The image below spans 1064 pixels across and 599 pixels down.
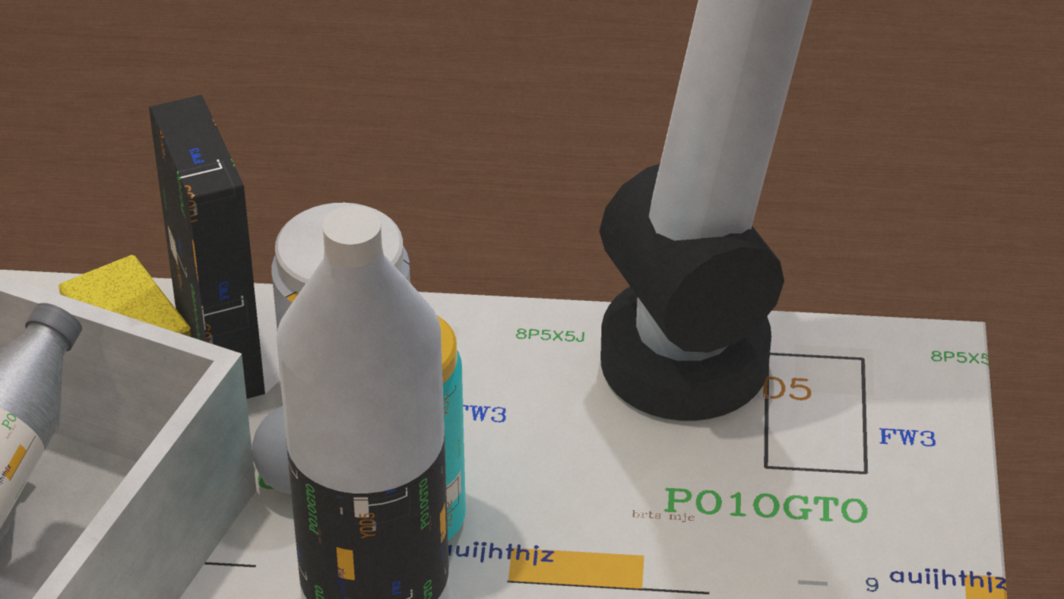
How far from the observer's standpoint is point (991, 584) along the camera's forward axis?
152.0 cm

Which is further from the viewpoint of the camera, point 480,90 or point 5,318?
point 480,90

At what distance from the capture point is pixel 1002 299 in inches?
102.12

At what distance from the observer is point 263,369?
1.654m

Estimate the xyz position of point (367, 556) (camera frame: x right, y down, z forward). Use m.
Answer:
(-0.092, 0.143, 1.400)

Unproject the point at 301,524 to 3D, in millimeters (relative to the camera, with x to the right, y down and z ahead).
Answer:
(-130, 127, 1413)

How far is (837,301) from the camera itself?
8.501 feet

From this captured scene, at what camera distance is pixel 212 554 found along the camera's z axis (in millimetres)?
1537

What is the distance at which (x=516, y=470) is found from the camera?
1588 millimetres

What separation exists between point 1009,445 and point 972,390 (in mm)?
826

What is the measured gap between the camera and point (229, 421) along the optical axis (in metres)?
1.505

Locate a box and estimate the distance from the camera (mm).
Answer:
[207, 232], 1528 mm

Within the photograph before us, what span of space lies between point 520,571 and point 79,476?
28.8 cm

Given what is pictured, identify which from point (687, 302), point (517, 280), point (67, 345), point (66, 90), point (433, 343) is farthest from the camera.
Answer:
point (66, 90)

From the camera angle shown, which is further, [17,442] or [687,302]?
[687,302]

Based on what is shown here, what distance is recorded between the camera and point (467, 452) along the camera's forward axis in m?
1.599

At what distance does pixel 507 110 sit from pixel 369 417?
1.519 metres

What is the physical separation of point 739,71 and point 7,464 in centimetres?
47.5
